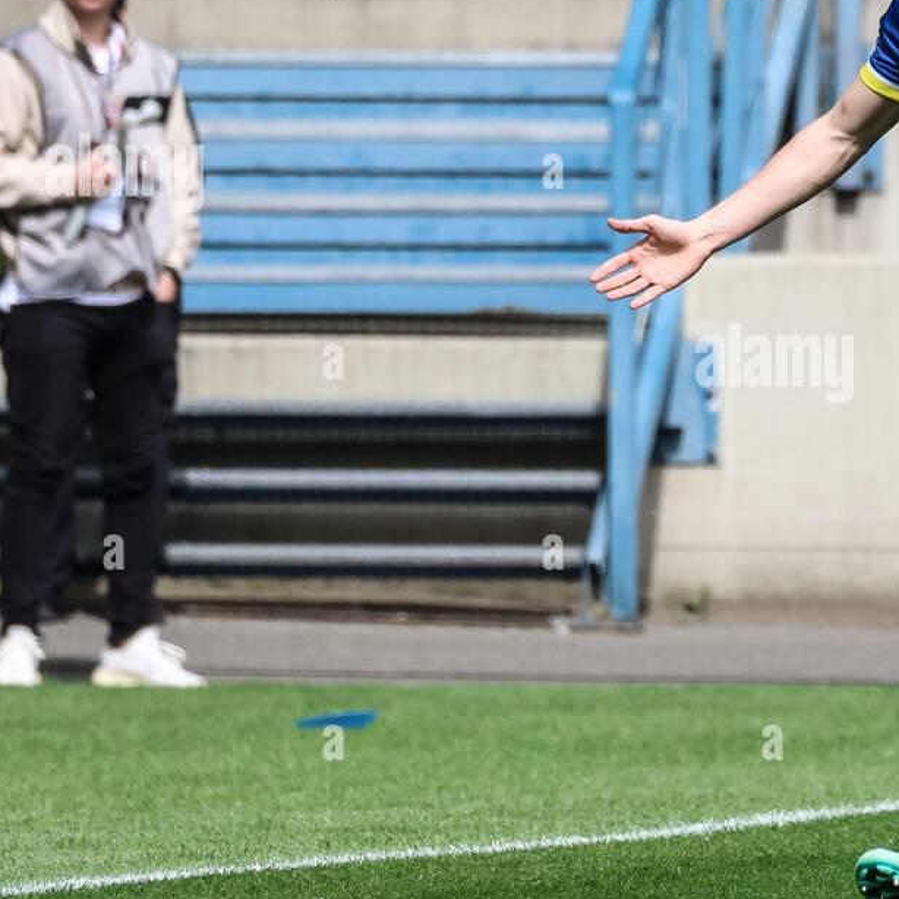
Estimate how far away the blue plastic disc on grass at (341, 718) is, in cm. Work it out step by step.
Endpoints: (296, 724), (377, 718)
Actual span ≈ 23.7 cm
Span in pixels = √((377 - 296)² + (724 - 718)²) = 81 px
Focal length ≈ 3520 px
Distance = focal length × actual span / span in pixels = 3520 × 23.7 / 81 = 1029.9 cm
